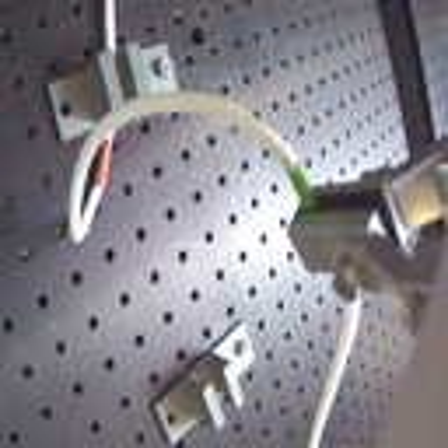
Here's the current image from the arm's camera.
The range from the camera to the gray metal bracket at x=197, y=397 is 255 mm.
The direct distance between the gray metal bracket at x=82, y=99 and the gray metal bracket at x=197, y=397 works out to 173 mm.
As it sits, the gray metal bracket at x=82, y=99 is 32 mm tall.
